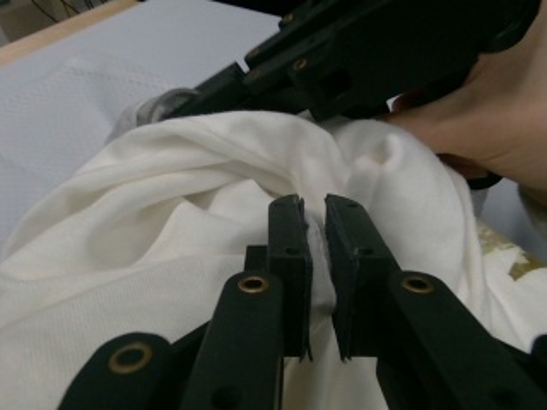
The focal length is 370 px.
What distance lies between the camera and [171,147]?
14.0 cm

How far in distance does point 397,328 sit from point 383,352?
1.2cm

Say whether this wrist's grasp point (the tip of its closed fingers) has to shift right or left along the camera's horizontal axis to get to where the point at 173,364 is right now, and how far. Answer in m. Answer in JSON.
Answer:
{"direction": "left", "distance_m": 0.026}

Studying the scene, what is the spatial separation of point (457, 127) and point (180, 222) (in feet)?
0.35

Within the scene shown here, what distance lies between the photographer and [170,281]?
0.12m

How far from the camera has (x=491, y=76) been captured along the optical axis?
131mm

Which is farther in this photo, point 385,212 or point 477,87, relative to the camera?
point 477,87

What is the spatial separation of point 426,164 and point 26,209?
242 millimetres

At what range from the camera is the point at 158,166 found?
0.14 meters

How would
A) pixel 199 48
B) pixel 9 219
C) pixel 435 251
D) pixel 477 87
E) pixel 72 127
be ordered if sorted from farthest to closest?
pixel 199 48, pixel 72 127, pixel 9 219, pixel 477 87, pixel 435 251

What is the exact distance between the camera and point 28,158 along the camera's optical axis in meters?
0.27

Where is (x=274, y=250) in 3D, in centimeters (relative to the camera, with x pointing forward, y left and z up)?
(8.1, 0.0, -1.0)

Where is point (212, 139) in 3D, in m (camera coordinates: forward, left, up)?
(0.131, 0.021, 0.023)

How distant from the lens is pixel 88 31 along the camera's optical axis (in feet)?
1.37

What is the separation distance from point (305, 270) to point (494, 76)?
0.11 metres

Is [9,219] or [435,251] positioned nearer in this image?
[435,251]

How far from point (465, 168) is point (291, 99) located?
80 millimetres

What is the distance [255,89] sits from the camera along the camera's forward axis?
14.4 cm

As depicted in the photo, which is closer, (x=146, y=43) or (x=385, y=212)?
(x=385, y=212)

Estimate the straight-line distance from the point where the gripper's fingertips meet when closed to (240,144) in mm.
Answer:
39

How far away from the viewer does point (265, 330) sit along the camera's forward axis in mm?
60

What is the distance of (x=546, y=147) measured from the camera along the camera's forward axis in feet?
0.42

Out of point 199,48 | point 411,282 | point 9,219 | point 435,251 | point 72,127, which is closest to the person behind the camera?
point 411,282

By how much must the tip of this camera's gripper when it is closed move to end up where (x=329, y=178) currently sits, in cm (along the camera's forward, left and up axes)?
(1.2, -0.9, 1.6)

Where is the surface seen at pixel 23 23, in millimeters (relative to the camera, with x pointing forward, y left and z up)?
(1494, 1015, 739)

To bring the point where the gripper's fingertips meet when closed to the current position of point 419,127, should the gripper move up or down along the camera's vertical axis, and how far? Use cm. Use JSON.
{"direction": "up", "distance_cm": 3.5}

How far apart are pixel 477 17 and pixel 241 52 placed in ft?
0.97
